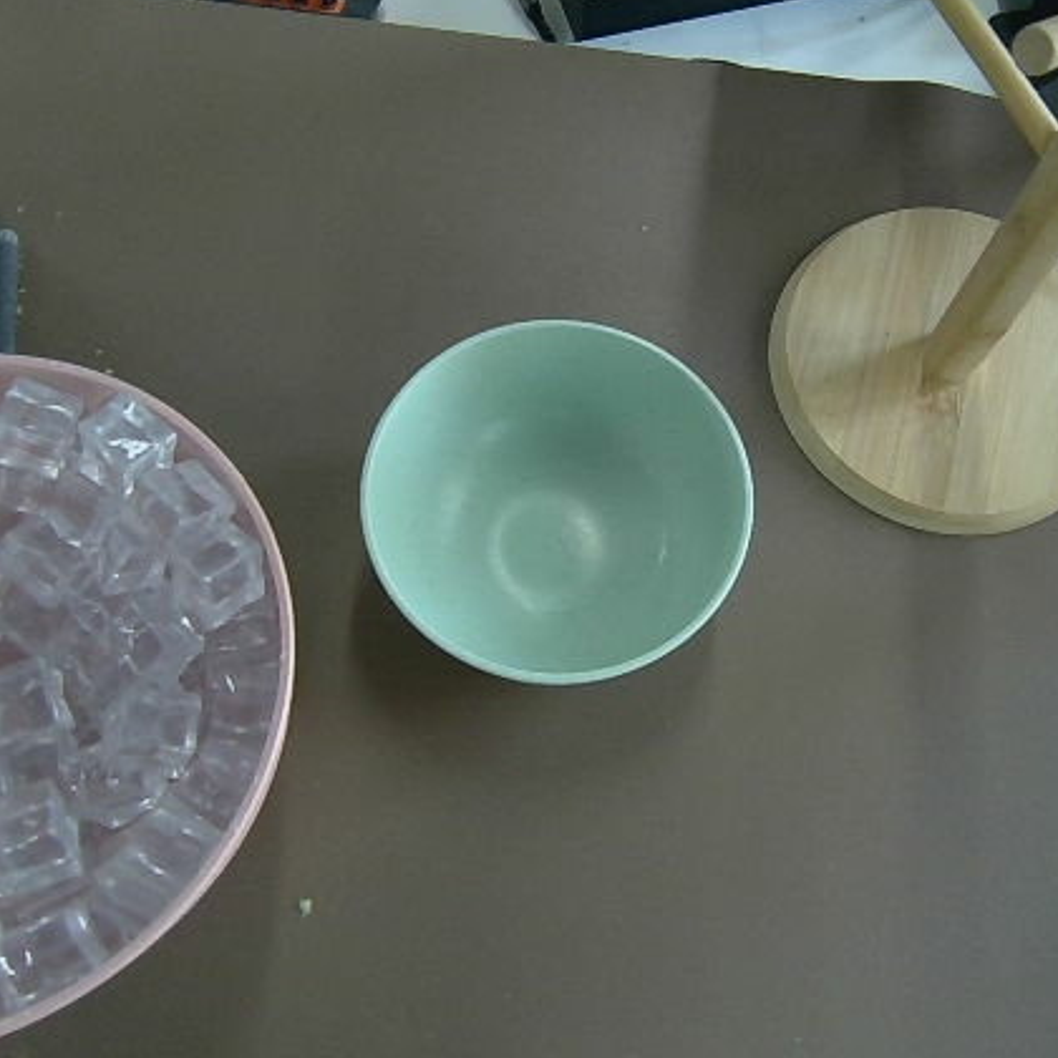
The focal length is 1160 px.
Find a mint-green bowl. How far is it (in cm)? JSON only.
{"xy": [555, 502], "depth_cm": 44.7}
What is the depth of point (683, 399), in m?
0.425
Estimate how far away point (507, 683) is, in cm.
43.3
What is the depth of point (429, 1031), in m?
0.388
